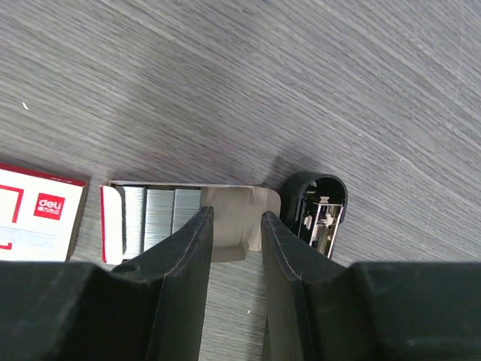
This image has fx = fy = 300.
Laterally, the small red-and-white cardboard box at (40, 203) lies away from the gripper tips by 3 inches to the left.
